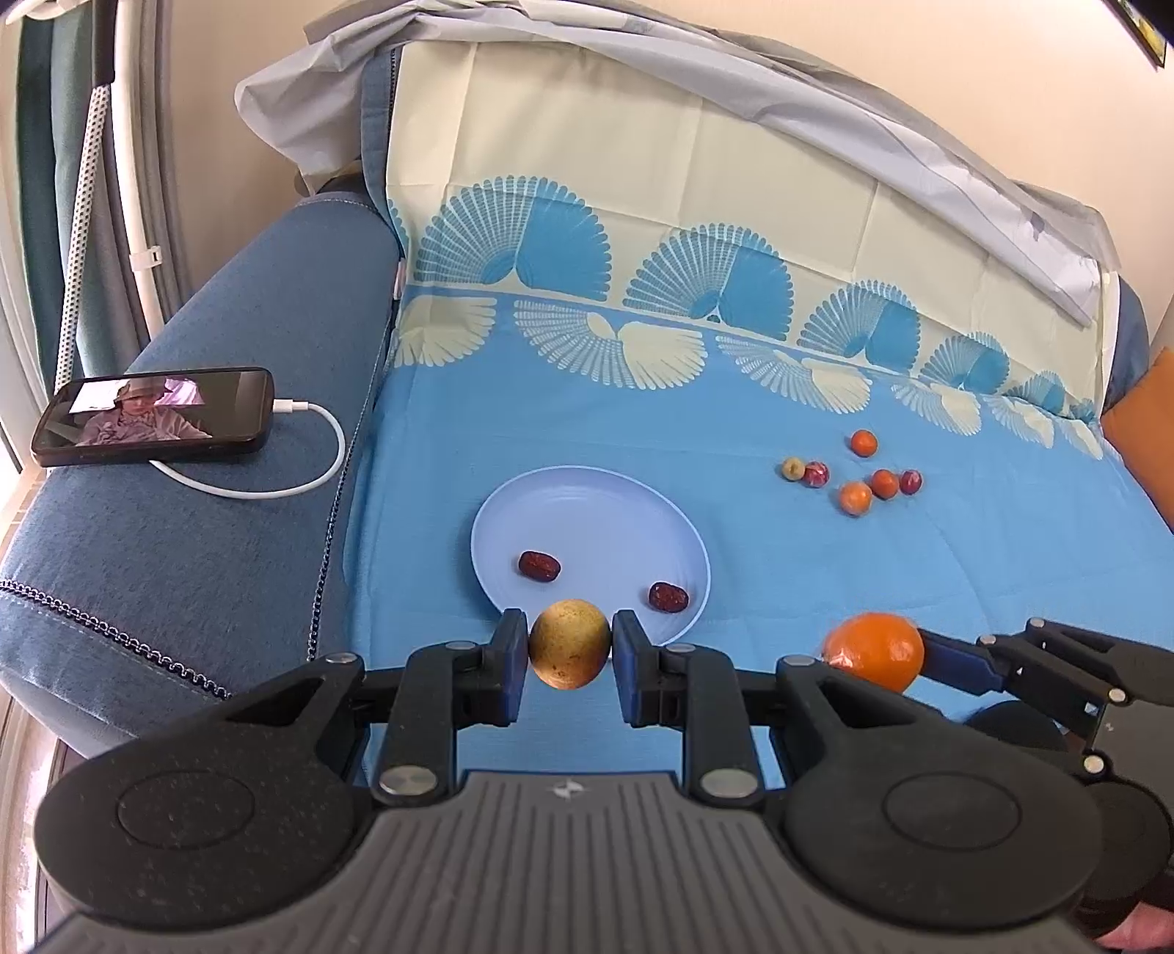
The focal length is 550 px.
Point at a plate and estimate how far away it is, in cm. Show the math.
Position in the image: (617, 538)
Edges: (471, 531), (710, 570)
Apparent span = sqrt((710 - 471)**2 + (570 - 531)**2) = 242 px
Real span ~ 20.1 cm
Depth = focal length * real span / apparent span = 550 * 20.1 / 242 = 45.7 cm
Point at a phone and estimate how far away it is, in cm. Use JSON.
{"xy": [210, 412], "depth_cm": 26.7}
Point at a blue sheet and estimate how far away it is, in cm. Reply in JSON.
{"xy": [1017, 528], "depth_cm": 61.1}
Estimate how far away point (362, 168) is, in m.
0.63
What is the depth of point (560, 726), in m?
0.35
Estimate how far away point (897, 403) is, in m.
0.78
